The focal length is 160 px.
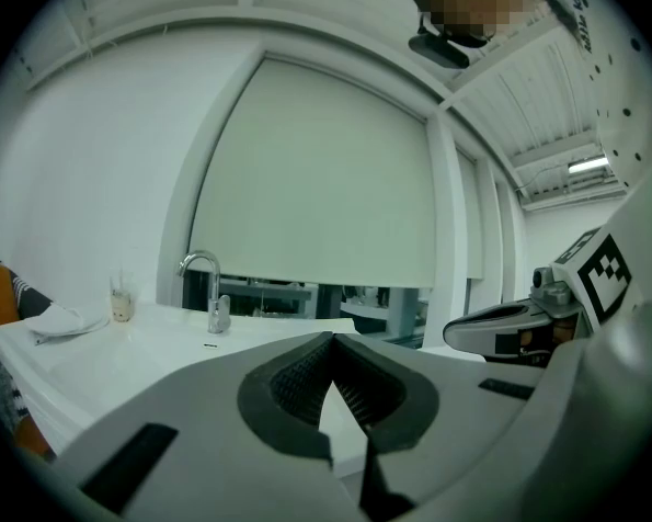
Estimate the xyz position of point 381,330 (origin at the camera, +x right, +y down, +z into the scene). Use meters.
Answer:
(0.561, 0.711, 1.562)

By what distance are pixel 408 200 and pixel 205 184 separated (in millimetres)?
1214

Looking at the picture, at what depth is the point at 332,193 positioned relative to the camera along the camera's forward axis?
84.5cm

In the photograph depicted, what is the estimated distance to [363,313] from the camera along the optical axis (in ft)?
5.074

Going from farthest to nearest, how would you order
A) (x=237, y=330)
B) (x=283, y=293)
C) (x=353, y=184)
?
(x=283, y=293) > (x=353, y=184) > (x=237, y=330)

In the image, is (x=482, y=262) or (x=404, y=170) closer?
(x=404, y=170)

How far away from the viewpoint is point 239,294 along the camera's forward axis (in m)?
1.209

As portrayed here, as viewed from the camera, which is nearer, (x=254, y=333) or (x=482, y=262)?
(x=254, y=333)

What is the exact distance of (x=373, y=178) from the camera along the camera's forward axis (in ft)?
3.068

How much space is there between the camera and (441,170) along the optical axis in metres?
1.080

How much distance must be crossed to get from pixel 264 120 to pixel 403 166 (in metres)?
0.978

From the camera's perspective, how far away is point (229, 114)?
65.1cm

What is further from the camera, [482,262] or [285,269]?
[482,262]

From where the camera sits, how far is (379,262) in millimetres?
941

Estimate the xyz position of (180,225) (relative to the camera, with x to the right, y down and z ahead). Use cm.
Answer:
(-61.2, -14.1, 55.5)

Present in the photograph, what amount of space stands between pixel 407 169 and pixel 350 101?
666 millimetres

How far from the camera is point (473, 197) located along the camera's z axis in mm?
1429

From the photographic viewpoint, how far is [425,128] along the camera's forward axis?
3.840 ft

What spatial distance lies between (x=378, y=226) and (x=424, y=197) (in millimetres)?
542

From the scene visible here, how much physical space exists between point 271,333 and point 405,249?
91.9 cm

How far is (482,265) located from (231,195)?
2.380m

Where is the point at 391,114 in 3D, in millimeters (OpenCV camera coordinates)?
(543, -1215, 1024)

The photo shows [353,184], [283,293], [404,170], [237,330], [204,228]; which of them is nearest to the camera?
[237,330]
